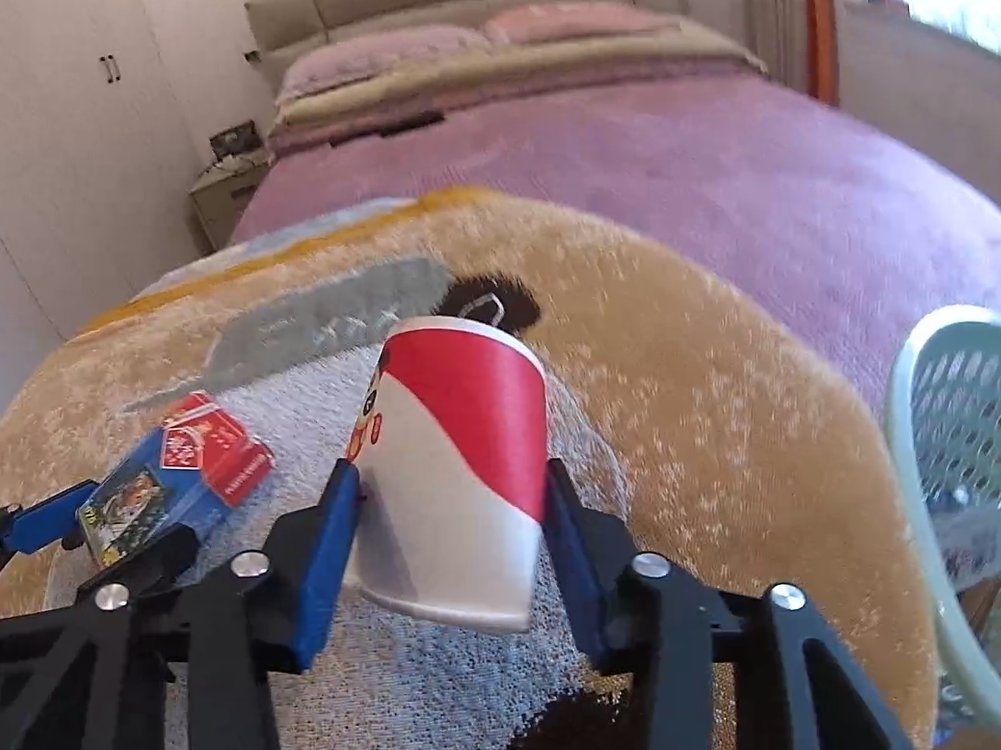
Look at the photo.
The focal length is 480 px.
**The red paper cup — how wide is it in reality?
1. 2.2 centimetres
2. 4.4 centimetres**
2.

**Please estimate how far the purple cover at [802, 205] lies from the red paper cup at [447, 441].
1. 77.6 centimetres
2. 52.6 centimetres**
1.

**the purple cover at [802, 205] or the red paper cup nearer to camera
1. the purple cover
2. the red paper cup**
2.

